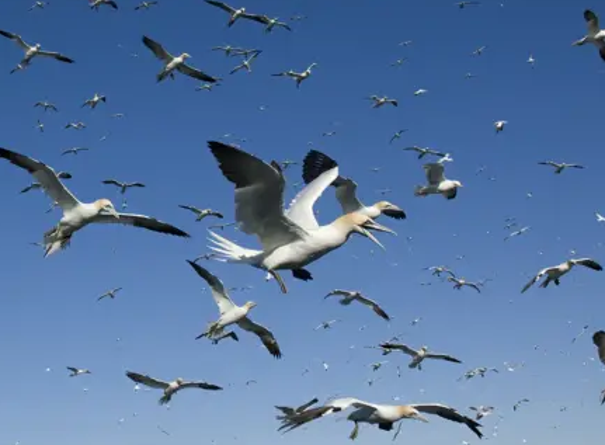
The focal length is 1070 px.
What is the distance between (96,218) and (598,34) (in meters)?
19.3

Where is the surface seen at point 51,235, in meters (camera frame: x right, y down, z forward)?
(-5.58, 0.28, 23.73)

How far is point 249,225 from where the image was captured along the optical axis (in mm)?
19483

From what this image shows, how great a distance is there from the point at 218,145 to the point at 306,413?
4859 mm

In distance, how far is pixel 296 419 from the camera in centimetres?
1827

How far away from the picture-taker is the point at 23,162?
887 inches

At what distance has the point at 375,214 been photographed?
68.9 ft

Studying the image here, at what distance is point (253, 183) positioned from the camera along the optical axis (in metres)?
18.6

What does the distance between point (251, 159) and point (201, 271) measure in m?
12.3

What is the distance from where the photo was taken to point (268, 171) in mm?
18338

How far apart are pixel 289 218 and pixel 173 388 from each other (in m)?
15.7

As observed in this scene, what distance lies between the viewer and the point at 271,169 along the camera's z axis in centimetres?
1826

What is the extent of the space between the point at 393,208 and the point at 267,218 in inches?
179

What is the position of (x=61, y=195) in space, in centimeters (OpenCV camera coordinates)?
(-529, -58, 2338)

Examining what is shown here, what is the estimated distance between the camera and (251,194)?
61.7 feet

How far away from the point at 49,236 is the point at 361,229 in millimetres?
7671

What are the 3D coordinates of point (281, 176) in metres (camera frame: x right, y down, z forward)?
(-0.36, -0.79, 18.42)

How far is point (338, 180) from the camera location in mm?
29594
